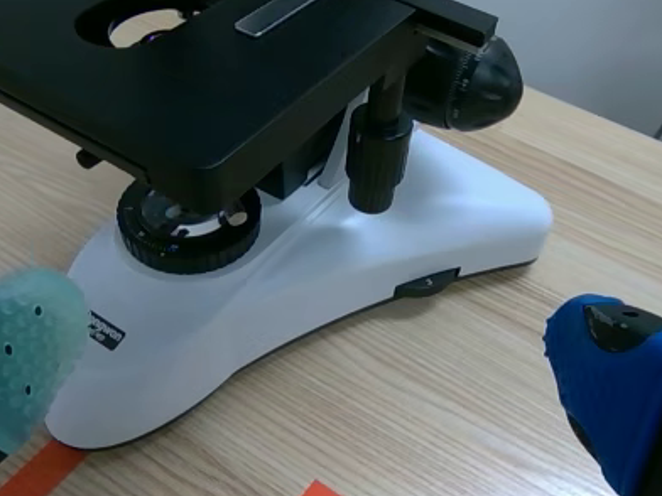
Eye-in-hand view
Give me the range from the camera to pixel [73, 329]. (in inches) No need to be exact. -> In camera coordinates, pixel [73, 329] has a depth of 5 inches.
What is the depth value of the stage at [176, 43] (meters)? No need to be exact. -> The depth of the stage at [176, 43] is 0.21 meters.
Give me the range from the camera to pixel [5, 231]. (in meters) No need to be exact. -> The z-distance from the camera to pixel [5, 231] is 0.40 meters.
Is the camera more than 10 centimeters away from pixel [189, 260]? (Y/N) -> Y
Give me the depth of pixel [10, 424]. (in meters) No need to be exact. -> Measured from the camera, pixel [10, 424] is 0.10 meters away.
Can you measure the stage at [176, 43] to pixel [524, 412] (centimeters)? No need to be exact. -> Taking depth into account, the stage at [176, 43] and pixel [524, 412] are 25 centimeters apart.
